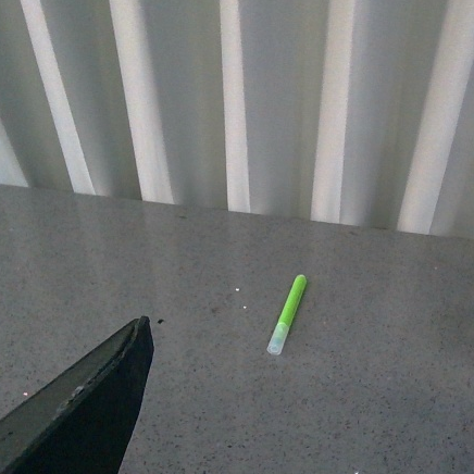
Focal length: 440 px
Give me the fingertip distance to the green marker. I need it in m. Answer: 0.38
